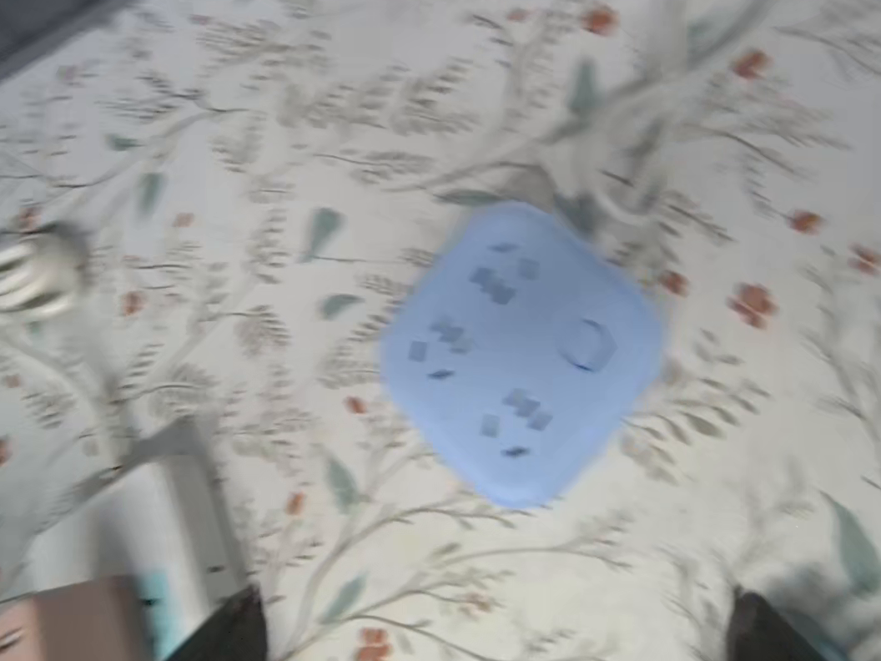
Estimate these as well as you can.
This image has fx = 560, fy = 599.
After applying np.flipud to the image, which would appear higher, the white power strip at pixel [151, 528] or the dusty-pink cube at pixel [62, 653]? the dusty-pink cube
From the camera's view, which side of the white power strip, right or left, is farther from the gripper? left
